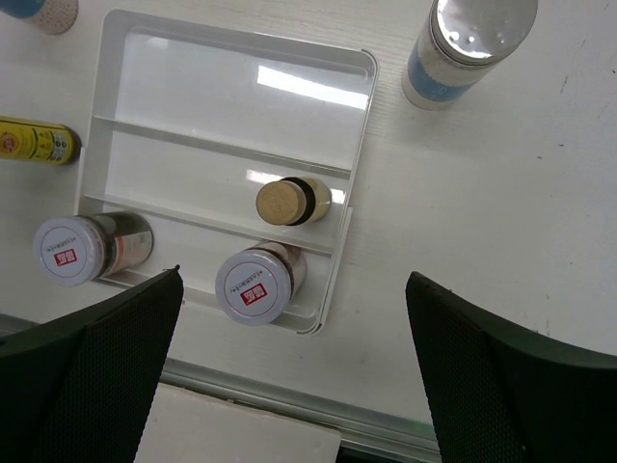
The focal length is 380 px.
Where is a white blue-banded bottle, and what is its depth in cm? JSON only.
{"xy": [468, 36], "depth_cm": 22.0}
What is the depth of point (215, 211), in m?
0.399
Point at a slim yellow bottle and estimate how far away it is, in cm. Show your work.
Position in the image: (26, 140)
Endpoints: (36, 161), (41, 122)
Span in the image = sqrt((41 - 36)^2 + (161 - 122)^2) = 39 px
Physical span ≈ 3.8 cm
Distance = focal length * physical span / span in the image = 380 * 3.8 / 39 = 37.0 cm
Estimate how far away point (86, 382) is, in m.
0.086
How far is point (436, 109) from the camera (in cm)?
36.0
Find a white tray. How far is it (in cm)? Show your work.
Position in the image: (208, 113)
Endpoints: (197, 304), (243, 32)
Span in the image = sqrt((243 - 197)^2 + (304 - 32)^2) = 276 px
Physical span ≈ 27.1 cm
Distance = focal length * physical span / span in the image = 380 * 27.1 / 276 = 37.3 cm
